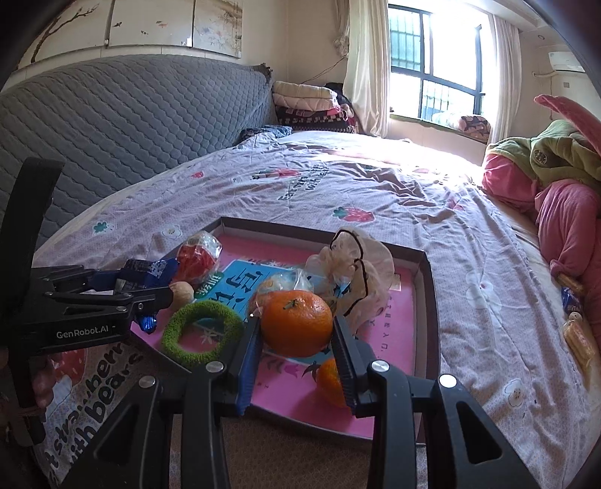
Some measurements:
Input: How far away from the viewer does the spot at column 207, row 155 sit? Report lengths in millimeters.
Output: Roughly 884 millimeters
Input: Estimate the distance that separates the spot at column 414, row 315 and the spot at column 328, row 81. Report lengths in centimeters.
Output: Roughly 276.1 centimeters
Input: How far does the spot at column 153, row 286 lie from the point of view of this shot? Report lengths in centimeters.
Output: Roughly 16.4 centimeters
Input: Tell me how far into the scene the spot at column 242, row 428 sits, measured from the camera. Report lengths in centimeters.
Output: Roughly 13.2 centimeters
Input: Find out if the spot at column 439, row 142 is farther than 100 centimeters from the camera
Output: Yep
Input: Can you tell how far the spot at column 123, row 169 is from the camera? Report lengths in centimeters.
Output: Roughly 58.1 centimeters
